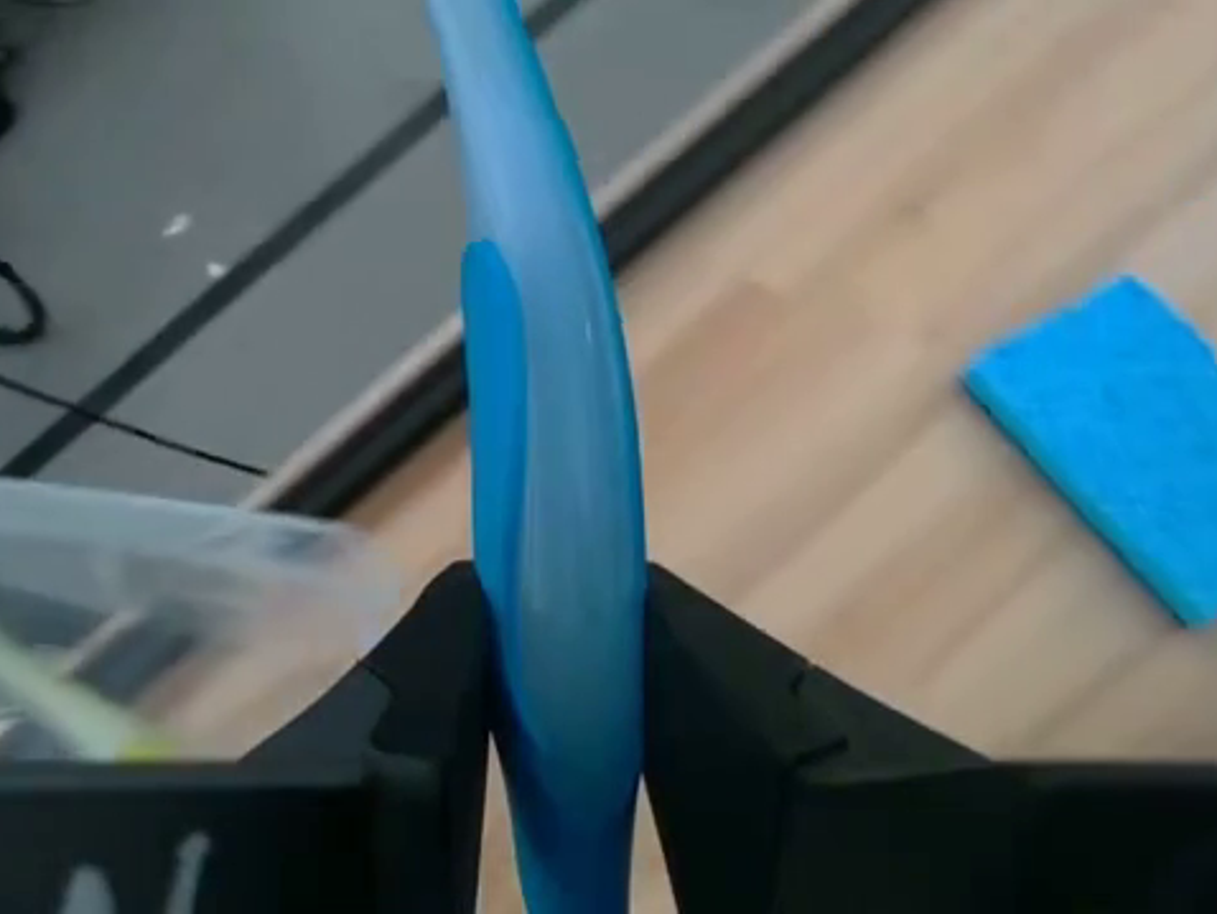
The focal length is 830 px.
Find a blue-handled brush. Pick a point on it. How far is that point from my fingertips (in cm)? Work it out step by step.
Where the fingertips would meet: at (564, 607), depth: about 11.0 cm
Blue-handled brush: at (558, 520), depth: about 9.0 cm
Forward = object depth - fingertip depth = 9.0 - 11.0 = -2.0 cm
Right of the fingertips: about -0.2 cm
Down from the fingertips: about -1.3 cm
Total distance = sqrt(forward^2 + right^2 + down^2) = sqrt((-2.0)^2 + (-0.2)^2 + (-1.3)^2) = 2.4 cm
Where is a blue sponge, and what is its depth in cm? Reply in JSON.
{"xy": [1139, 421], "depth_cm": 26.0}
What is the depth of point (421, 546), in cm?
33.5
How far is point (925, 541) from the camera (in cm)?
28.0
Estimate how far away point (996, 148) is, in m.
0.324
